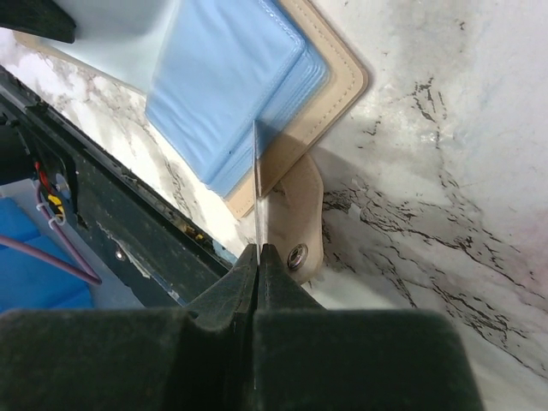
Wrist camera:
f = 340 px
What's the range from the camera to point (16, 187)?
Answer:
52.8 cm.
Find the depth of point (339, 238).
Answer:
14.8 cm.
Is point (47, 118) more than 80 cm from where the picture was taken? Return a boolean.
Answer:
False
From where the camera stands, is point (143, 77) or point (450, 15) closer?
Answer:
Point (450, 15).
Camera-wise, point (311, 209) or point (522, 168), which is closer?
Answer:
Point (522, 168).
